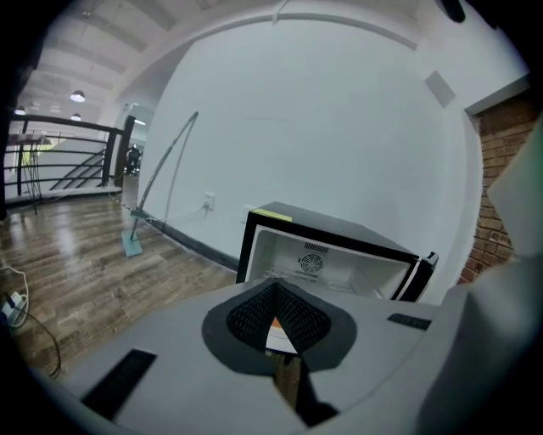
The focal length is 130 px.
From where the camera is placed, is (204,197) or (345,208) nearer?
(345,208)

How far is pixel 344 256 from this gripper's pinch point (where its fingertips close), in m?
0.413

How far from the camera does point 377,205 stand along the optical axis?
0.504 meters

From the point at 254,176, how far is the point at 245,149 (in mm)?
161

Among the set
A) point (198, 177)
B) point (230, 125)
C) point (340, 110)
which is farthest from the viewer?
point (198, 177)

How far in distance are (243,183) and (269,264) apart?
42.5 centimetres

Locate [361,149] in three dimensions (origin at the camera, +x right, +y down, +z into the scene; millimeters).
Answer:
(417, -316, 489)

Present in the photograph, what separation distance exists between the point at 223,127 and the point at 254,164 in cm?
32.4

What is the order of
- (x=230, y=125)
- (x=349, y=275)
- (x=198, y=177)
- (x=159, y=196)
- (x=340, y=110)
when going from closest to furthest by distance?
(x=349, y=275) → (x=340, y=110) → (x=230, y=125) → (x=198, y=177) → (x=159, y=196)

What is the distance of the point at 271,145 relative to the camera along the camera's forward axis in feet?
1.935

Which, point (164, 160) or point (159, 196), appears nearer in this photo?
point (164, 160)

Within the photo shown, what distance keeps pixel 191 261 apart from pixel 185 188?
0.478m

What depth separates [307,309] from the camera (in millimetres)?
69

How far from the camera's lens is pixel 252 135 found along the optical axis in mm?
605

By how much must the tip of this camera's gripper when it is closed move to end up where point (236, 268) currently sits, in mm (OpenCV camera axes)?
(-227, 261, 608)

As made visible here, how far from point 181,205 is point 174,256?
345 millimetres

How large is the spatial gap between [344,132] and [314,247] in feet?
1.804

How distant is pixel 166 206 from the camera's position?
822 mm

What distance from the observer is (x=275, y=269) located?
0.477m

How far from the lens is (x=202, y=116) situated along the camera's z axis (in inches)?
26.02

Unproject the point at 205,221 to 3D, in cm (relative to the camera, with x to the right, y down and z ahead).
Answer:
(-41.6, 3.1, 73.9)

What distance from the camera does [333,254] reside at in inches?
16.89

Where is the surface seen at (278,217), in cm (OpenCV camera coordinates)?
(1.1, 0.1, 25.0)

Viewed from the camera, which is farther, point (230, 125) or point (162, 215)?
point (162, 215)

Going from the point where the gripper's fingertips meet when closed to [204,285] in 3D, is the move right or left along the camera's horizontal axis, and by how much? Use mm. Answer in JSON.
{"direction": "left", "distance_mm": 350}

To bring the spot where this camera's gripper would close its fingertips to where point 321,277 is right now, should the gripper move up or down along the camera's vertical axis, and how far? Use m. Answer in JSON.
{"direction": "down", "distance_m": 0.182}

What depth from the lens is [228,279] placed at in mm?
640
